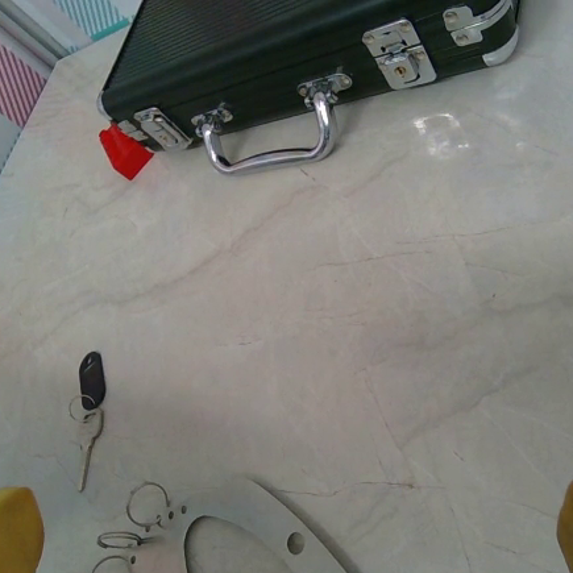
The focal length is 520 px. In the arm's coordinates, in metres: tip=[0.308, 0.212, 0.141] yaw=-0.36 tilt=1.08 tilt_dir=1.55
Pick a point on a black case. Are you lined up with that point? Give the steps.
Black case: pixel (195, 55)
Spot straight below the gripper: (490, 561)
Gap right in the picture ≈ -0.108 m
Gap up in the picture ≈ 0.295 m
Picture right, in the arm's axes = (cos(yaw), sin(yaw)) = (cos(-0.36), sin(-0.36)) = (0.936, -0.352)
Picture up, in the arm's axes = (-sin(yaw), cos(yaw)) = (0.352, 0.936)
Move = gap right * picture right + gap up * picture up = -0.108 * (0.936, -0.352) + 0.295 * (0.352, 0.936) = (0.003, 0.314) m
Goal = tip + move = (0.308, 0.212) + (0.003, 0.314) = (0.311, 0.526) m
Length of the move = sqrt(0.003^2 + 0.314^2) = 0.314 m
Lined up (within 0.02 m)? 0.314 >= 0.02, so no
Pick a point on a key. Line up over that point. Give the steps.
Key: pixel (92, 424)
Spot straight below the gripper: (490, 561)
Gap right in the picture ≈ -0.245 m
Gap up in the picture ≈ 0.097 m
Picture right, in the arm's axes = (cos(yaw), sin(yaw)) = (cos(-0.36), sin(-0.36)) = (0.936, -0.352)
Picture up, in the arm's axes = (-sin(yaw), cos(yaw)) = (0.352, 0.936)
Move = gap right * picture right + gap up * picture up = -0.245 * (0.936, -0.352) + 0.097 * (0.352, 0.936) = (-0.195, 0.177) m
Goal = tip + move = (0.308, 0.212) + (-0.195, 0.177) = (0.113, 0.389) m
Length of the move = sqrt((-0.195)^2 + 0.177^2) = 0.263 m
Lined up before moving (within 0.02 m)? 0.263 >= 0.02, so no
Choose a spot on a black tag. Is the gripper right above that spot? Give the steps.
Black tag: pixel (92, 382)
Spot straight below the gripper: (490, 561)
Gap right in the picture ≈ -0.249 m
Gap up in the picture ≈ 0.128 m
Picture right, in the arm's axes = (cos(yaw), sin(yaw)) = (cos(-0.36), sin(-0.36)) = (0.936, -0.352)
Picture up, in the arm's axes = (-sin(yaw), cos(yaw)) = (0.352, 0.936)
Move = gap right * picture right + gap up * picture up = -0.249 * (0.936, -0.352) + 0.128 * (0.352, 0.936) = (-0.188, 0.207) m
Goal = tip + move = (0.308, 0.212) + (-0.188, 0.207) = (0.120, 0.419) m
Length of the move = sqrt((-0.188)^2 + 0.207^2) = 0.280 m
Lined up (within 0.02 m)? 0.280 >= 0.02, so no
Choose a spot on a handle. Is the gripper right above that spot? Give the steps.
Handle: pixel (277, 158)
Spot straight below the gripper: (490, 561)
Gap right in the picture ≈ -0.084 m
Gap up in the picture ≈ 0.239 m
Picture right, in the arm's axes = (cos(yaw), sin(yaw)) = (cos(-0.36), sin(-0.36)) = (0.936, -0.352)
Picture up, in the arm's axes = (-sin(yaw), cos(yaw)) = (0.352, 0.936)
Move = gap right * picture right + gap up * picture up = -0.084 * (0.936, -0.352) + 0.239 * (0.352, 0.936) = (0.006, 0.253) m
Goal = tip + move = (0.308, 0.212) + (0.006, 0.253) = (0.314, 0.465) m
Length of the move = sqrt(0.006^2 + 0.253^2) = 0.253 m
Lined up (within 0.02 m)? 0.253 >= 0.02, so no
